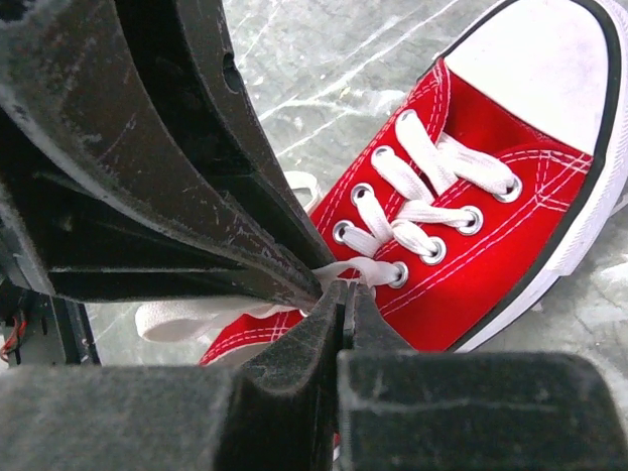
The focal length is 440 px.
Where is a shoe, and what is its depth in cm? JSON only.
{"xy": [462, 214], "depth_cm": 14.6}
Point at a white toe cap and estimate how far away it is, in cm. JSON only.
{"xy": [533, 57], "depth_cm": 14.2}
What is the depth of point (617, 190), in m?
0.144
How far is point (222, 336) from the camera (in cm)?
17.8
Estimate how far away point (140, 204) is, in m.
0.079
